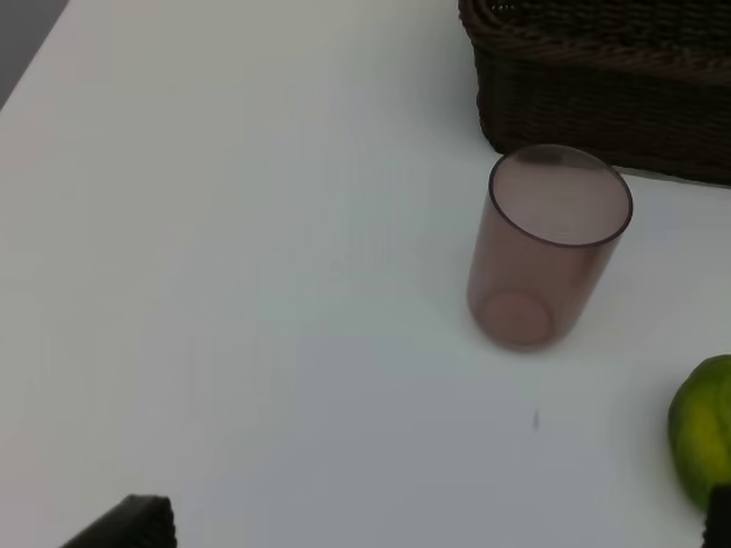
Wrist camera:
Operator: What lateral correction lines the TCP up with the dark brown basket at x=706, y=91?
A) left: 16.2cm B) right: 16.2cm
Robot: B
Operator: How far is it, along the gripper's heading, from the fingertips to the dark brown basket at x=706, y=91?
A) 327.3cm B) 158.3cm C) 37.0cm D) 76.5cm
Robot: C
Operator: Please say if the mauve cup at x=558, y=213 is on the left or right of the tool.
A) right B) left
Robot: A
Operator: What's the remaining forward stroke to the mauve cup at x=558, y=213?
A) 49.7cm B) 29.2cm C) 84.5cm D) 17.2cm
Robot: B
